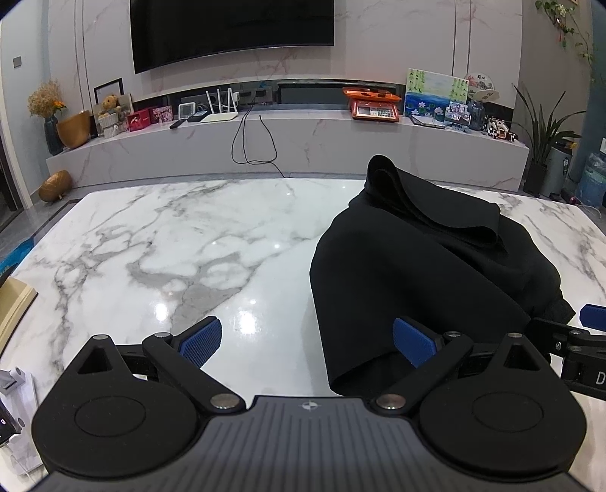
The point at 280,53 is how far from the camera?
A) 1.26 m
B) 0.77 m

A) 1.26 m

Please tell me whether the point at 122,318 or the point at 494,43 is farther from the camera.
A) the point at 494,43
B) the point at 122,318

A) the point at 494,43

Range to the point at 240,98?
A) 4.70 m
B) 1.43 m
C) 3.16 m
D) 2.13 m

B) 1.43 m

